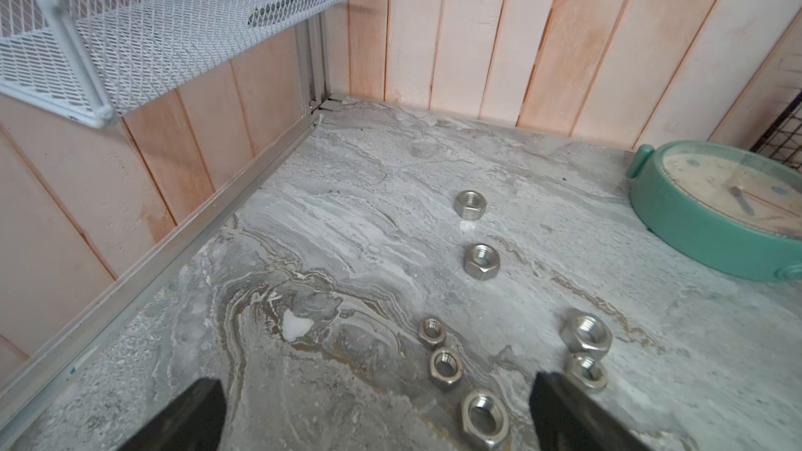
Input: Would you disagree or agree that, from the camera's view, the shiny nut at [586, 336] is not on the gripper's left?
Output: Agree.
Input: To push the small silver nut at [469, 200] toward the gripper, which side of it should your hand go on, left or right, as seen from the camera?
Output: Right.
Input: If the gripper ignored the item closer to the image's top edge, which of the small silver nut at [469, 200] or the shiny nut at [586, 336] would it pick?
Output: The shiny nut.
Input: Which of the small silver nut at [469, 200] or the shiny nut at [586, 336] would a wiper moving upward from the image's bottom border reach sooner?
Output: The shiny nut.
